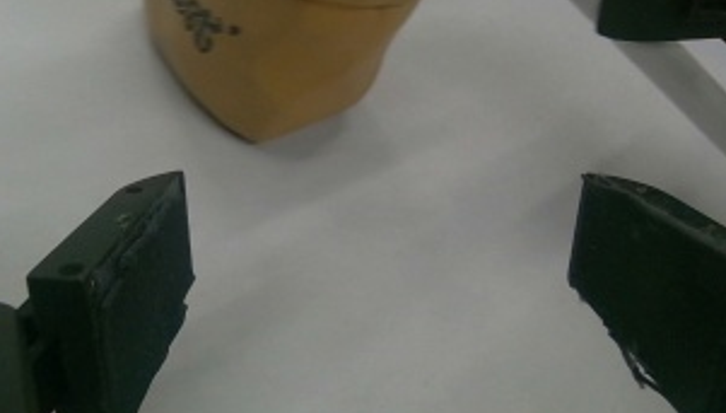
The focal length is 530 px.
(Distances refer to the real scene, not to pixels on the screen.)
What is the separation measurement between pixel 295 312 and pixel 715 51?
40.2 cm

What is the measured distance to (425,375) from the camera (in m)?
0.15

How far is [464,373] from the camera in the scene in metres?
0.16

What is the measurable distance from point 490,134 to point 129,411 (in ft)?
0.63

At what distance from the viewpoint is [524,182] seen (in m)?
0.22

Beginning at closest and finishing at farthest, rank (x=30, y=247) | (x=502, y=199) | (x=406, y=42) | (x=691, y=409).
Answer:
1. (x=691, y=409)
2. (x=30, y=247)
3. (x=502, y=199)
4. (x=406, y=42)

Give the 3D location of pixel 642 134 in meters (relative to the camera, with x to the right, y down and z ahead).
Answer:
(0.147, -0.038, 0.285)

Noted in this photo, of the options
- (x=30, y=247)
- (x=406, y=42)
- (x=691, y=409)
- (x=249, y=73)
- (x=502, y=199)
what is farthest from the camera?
(x=406, y=42)

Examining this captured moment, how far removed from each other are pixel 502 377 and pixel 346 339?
0.171 ft

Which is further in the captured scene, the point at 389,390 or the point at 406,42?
the point at 406,42

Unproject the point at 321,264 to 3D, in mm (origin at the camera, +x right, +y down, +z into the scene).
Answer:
(-13, 17, 158)

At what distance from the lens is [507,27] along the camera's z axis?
0.951 ft

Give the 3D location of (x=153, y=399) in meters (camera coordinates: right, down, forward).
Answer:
(-0.049, 0.045, 0.119)

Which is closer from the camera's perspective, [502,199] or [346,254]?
[346,254]

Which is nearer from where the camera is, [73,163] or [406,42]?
[73,163]

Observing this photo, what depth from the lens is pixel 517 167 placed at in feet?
0.74

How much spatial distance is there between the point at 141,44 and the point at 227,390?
119mm

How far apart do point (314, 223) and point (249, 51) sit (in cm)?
5.6

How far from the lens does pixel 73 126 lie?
0.15 metres

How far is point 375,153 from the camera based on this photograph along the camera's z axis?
0.19 metres

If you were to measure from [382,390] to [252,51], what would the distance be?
9.9cm

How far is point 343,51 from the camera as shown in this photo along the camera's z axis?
0.477ft

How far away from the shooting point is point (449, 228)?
18.9 cm
